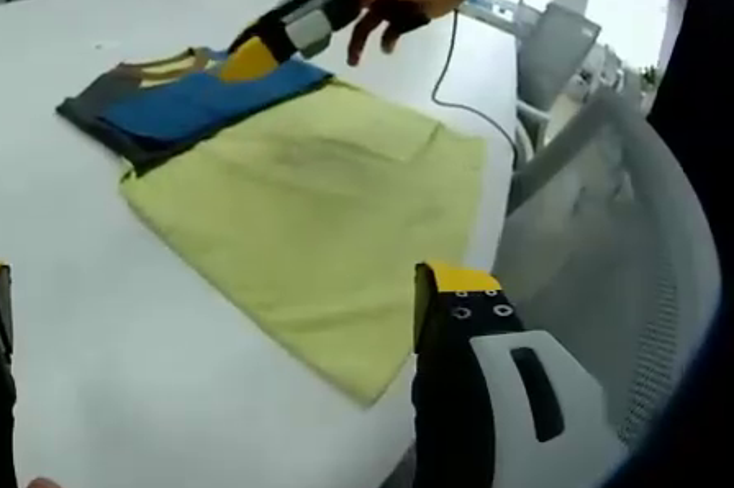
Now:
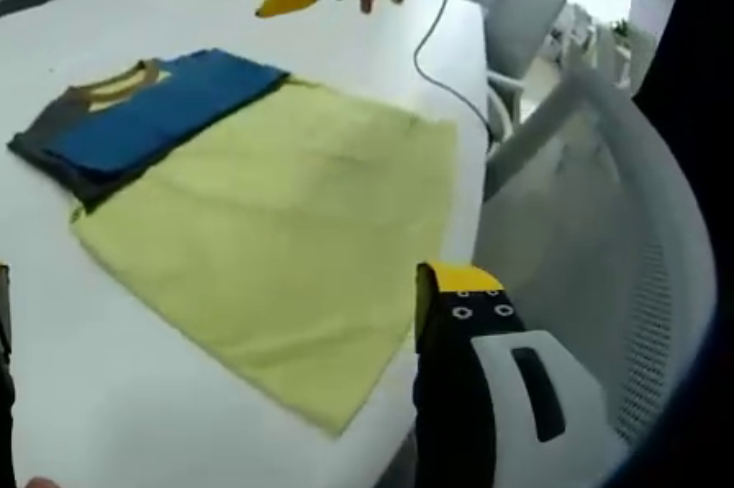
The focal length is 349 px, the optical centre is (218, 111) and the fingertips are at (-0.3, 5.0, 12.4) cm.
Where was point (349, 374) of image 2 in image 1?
[381, 348]
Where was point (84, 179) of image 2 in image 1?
[135, 145]
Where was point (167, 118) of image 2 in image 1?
[217, 101]
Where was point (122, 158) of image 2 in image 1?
[173, 130]
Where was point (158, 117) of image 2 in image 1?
[207, 99]
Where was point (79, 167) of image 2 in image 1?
[131, 134]
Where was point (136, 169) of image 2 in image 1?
[187, 142]
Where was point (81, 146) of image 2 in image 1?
[131, 117]
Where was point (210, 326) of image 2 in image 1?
[251, 290]
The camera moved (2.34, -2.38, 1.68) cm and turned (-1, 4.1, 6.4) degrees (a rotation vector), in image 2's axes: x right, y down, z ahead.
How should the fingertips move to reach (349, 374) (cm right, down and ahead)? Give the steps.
Match in image 1: (381, 348)
Lens distortion: too large to triangulate
Depth ≈ 14.8 cm
Right of the camera ≈ 7.6 cm
Down from the camera ≈ 15.2 cm
From the fingertips = (right, down, depth) − fingertips = (7.6, 15.2, 14.8) − (-0.3, 5.0, 12.4) = (7.9, 10.2, 2.4) cm
If I closed now, would that point be between the fingertips? no
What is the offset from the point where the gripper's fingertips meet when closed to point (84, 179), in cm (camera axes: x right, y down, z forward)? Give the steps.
Match in image 1: (135, 145)
Lens distortion: too large to triangulate
Depth ≈ 28.3 cm
Right of the camera ≈ -11.6 cm
Down from the camera ≈ 5.8 cm
From the fingertips = (right, down, depth) − fingertips = (-11.6, 5.8, 28.3) − (-0.3, 5.0, 12.4) = (-11.3, 0.8, 15.9) cm
If I closed now, would that point be between the fingertips? no
